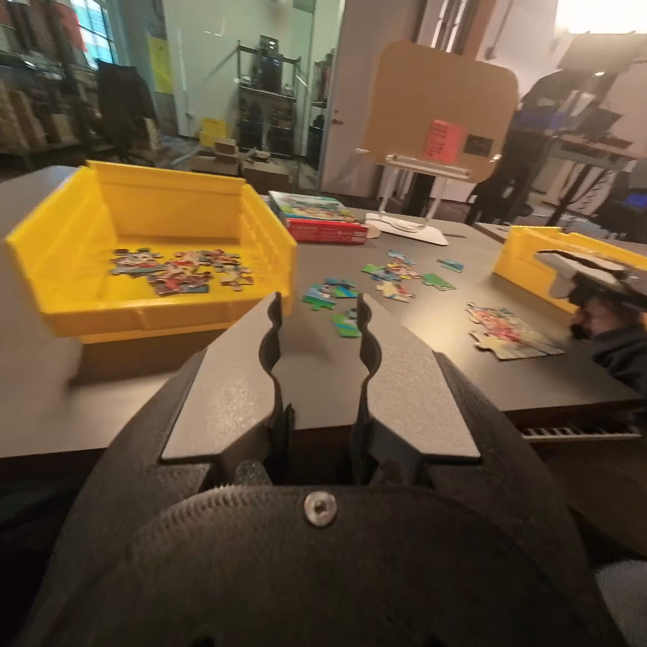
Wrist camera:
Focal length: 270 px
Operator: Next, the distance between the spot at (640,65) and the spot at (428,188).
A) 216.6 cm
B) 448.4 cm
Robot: B
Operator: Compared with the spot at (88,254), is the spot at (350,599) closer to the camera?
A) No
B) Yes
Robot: B
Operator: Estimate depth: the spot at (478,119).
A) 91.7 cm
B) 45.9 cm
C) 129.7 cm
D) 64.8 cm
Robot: D
